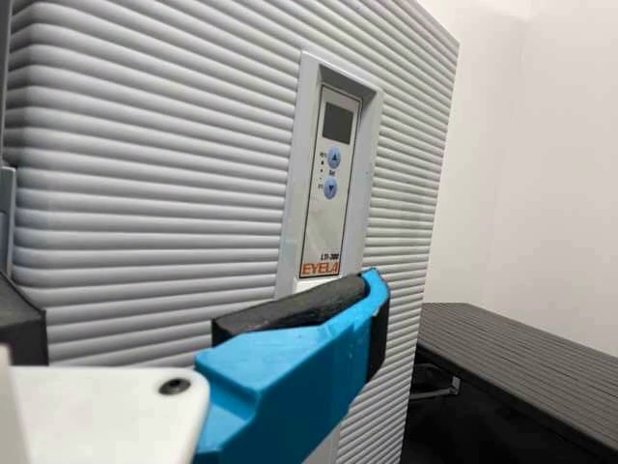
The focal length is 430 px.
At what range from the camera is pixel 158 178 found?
0.188 metres

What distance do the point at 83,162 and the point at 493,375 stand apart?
1.269 feet

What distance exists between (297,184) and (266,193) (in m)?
0.025

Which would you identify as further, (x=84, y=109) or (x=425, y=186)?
(x=425, y=186)

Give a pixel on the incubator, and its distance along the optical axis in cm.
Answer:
(145, 193), 18.5 cm

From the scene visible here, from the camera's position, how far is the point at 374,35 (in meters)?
0.284

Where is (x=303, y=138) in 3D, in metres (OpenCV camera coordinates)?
(-0.001, -0.051, 0.249)

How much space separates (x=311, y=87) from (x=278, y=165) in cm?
5.0

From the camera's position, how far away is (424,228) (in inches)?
15.09

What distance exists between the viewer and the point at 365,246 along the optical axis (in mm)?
314

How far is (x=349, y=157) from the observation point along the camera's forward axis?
287 mm

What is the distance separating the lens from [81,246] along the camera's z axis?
0.170m

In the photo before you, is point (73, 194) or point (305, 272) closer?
point (73, 194)

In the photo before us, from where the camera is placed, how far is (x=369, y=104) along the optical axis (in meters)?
0.292

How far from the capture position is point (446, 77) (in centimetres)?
37.4

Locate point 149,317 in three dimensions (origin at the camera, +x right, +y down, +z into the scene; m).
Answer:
(-0.070, 0.040, 0.194)

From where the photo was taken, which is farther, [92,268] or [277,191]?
[277,191]

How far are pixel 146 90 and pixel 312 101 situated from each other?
0.099 m
